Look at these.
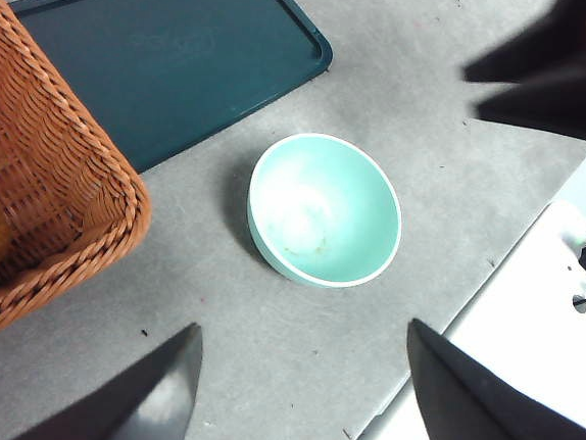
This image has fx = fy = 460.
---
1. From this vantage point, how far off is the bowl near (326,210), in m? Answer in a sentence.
Along the camera's viewing axis, the bowl near (326,210) is 0.401m out.
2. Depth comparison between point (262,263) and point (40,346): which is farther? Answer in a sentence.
Comparing point (40,346) and point (262,263), the more distant object is point (262,263).
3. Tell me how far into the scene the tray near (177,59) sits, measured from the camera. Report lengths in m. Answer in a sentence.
The range from the camera to the tray near (177,59) is 0.400m.
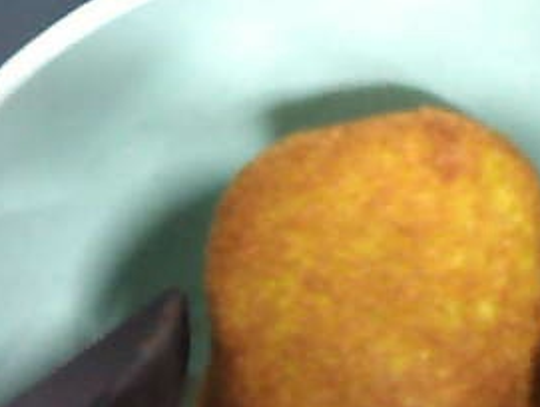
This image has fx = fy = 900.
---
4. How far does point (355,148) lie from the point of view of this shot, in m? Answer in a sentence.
The camera is separated from point (355,148) by 0.126m.
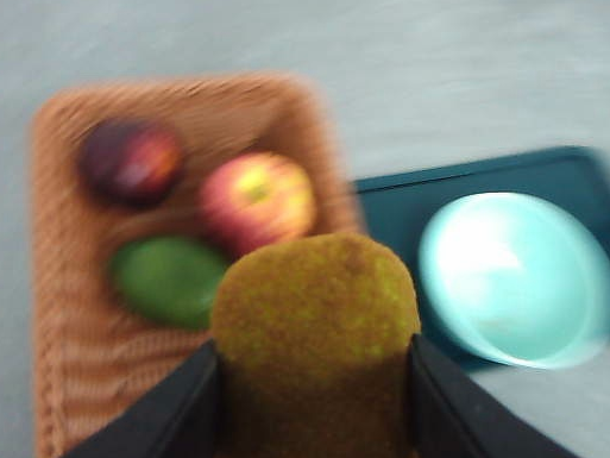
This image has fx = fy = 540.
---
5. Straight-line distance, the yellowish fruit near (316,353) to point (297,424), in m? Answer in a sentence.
The direct distance between the yellowish fruit near (316,353) and point (297,424) works out to 0.014m.
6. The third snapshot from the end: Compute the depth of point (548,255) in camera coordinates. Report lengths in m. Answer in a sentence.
Point (548,255) is at a depth of 0.471m.
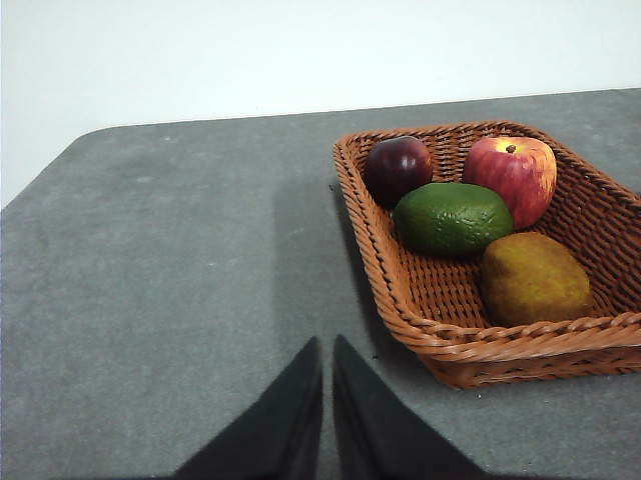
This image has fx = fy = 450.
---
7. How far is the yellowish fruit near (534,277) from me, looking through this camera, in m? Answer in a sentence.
Seen from the camera, the yellowish fruit near (534,277) lies at a depth of 0.255m.
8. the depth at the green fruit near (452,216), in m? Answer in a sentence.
The camera sees the green fruit near (452,216) at a depth of 0.315m.
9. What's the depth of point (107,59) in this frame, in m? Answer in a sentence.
In camera coordinates, point (107,59) has a depth of 0.636m.
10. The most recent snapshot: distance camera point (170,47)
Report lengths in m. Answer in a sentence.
The distance between the lens and point (170,47) is 0.637m.
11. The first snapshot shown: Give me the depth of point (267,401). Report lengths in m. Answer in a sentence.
The distance between the lens and point (267,401) is 0.322m.
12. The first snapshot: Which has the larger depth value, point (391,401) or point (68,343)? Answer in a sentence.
For point (391,401) versus point (68,343), the deeper object is point (391,401).
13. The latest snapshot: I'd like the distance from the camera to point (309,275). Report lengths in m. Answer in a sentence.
Measured from the camera, point (309,275) is 0.352m away.
